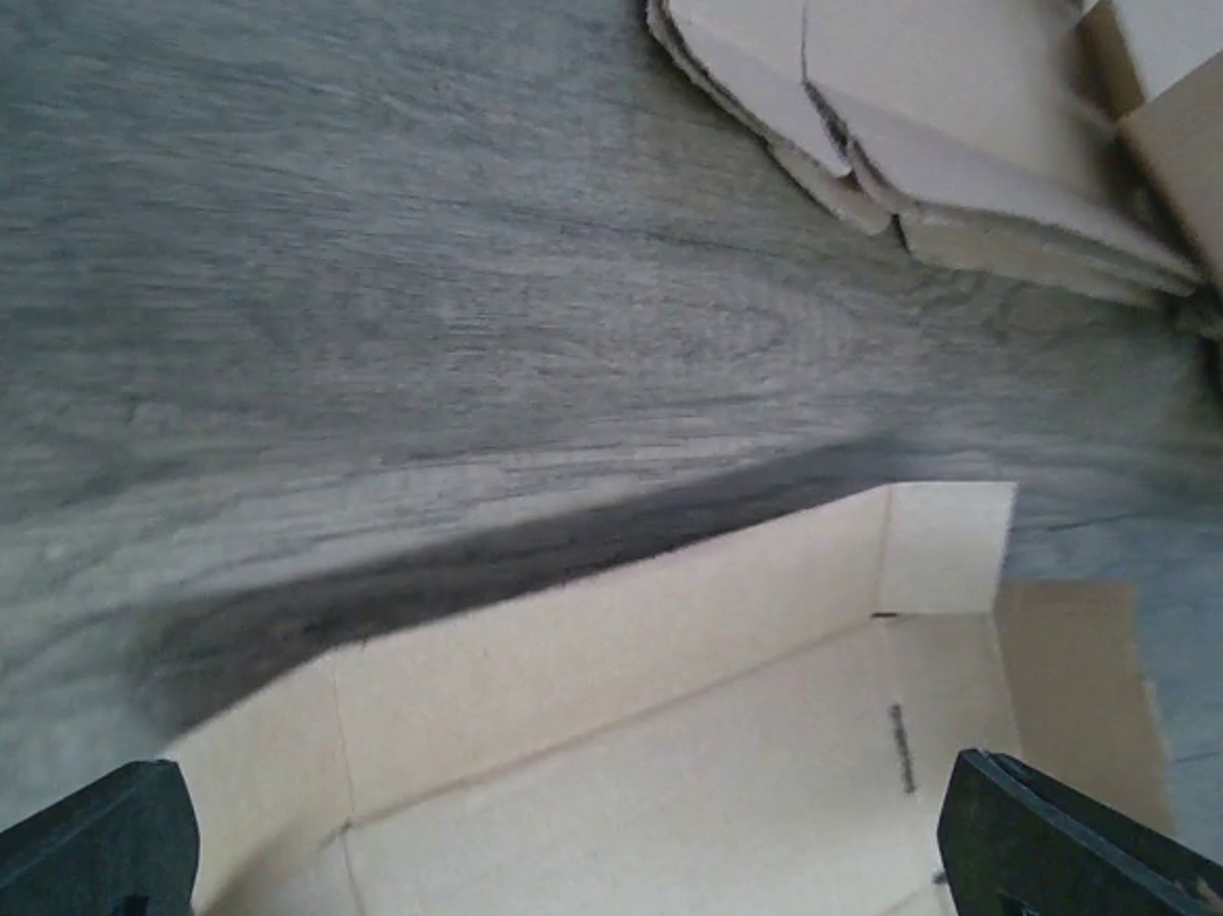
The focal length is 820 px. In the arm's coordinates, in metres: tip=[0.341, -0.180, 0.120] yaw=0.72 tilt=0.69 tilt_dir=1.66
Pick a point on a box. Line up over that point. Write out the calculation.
Box: pixel (654, 777)
Spot straight below the gripper: (377, 707)
Gap right in the picture ≈ 0.083 m
Gap up in the picture ≈ -0.027 m
Picture right, in the arm's axes = (cos(yaw), sin(yaw)) = (cos(0.72), sin(0.72)) = (0.752, 0.659)
Picture up, in the arm's axes = (-sin(yaw), cos(yaw)) = (-0.659, 0.752)
Move = gap right × picture right + gap up × picture up = 0.083 × (0.752, 0.659) + (-0.027) × (-0.659, 0.752) = (0.080, 0.034) m
Goal = tip + move = (0.341, -0.180) + (0.080, 0.034) = (0.421, -0.146) m
Distance to move = √(0.080² + 0.034²) = 0.087 m
Lined up before the move (within 0.02 m)? 0.087 ≥ 0.02, so no
